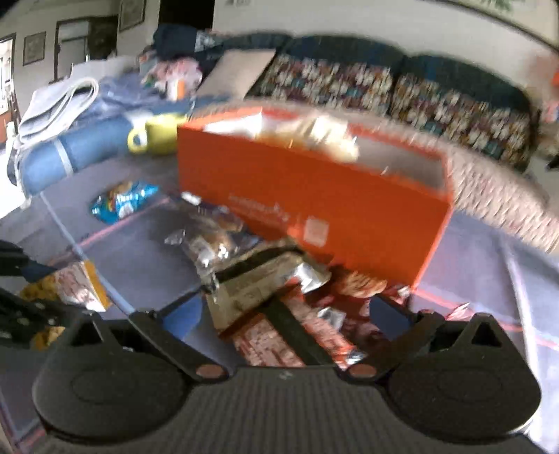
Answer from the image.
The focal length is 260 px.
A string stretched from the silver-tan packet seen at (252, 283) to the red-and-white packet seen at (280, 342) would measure 5.9 centimetres.
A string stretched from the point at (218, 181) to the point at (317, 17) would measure 182.7 centimetres.
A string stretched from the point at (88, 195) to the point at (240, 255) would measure 31.0 centimetres.
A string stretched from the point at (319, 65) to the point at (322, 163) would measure 136.8 centimetres.
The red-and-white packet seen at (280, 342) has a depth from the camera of 14.8 centimetres.
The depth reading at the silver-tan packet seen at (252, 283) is 19.5 centimetres.
